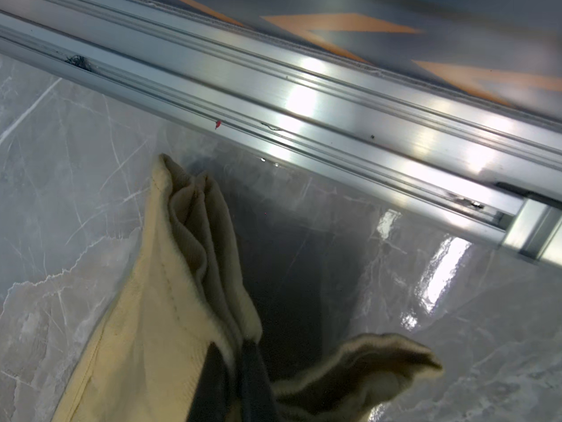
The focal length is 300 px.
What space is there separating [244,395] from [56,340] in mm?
264

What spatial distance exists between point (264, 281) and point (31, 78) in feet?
0.727

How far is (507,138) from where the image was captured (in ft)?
0.620

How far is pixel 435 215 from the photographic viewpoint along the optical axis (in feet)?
0.631

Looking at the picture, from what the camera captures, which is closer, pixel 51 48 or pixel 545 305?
pixel 545 305

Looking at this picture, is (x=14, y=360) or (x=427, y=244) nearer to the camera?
(x=427, y=244)

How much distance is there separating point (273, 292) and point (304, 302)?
20 millimetres

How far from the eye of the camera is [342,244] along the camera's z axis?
0.609 ft

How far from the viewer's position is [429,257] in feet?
0.591

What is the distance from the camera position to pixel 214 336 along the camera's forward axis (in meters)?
0.088

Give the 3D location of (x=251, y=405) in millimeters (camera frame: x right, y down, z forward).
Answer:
(-8, 41, 71)

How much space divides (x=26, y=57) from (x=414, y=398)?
0.345 metres

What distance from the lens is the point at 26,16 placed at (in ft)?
0.707

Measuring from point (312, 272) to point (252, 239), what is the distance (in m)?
0.041

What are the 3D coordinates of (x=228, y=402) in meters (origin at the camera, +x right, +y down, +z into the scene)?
(-0.014, 0.045, 0.078)

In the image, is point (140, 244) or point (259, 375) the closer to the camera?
point (259, 375)

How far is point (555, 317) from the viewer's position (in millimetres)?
178

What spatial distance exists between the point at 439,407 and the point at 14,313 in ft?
1.120

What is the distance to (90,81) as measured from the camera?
0.626 feet

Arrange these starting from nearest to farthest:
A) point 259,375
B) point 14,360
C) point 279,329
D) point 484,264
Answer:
1. point 259,375
2. point 484,264
3. point 279,329
4. point 14,360

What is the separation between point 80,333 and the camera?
0.785ft

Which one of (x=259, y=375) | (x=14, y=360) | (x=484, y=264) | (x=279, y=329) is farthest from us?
(x=14, y=360)

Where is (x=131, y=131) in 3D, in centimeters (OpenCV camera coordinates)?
(-10.3, -5.1, 19.0)
